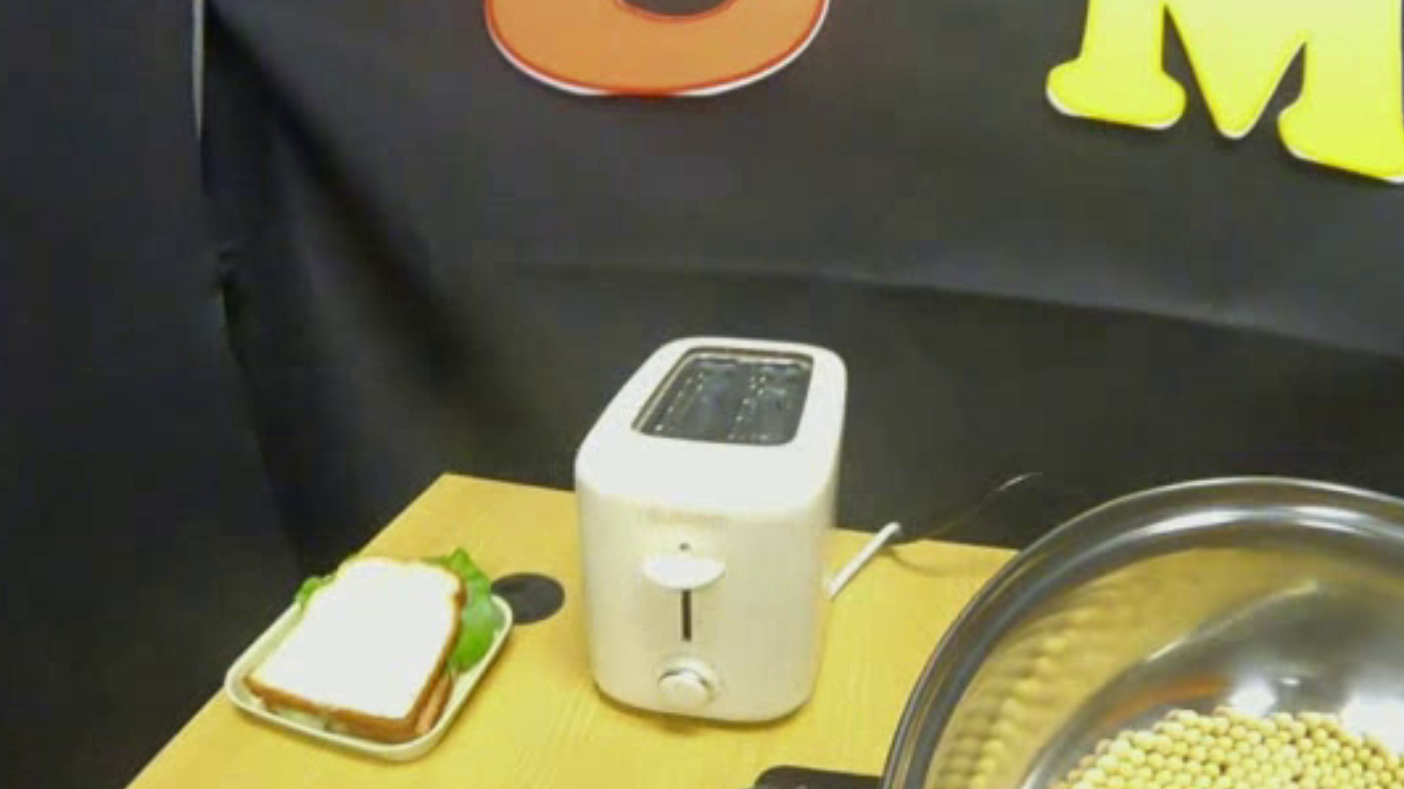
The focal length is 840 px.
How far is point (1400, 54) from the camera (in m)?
0.48
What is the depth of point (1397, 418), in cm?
61.8
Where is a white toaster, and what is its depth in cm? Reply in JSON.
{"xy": [711, 449], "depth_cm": 37.6}
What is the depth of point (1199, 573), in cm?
23.5
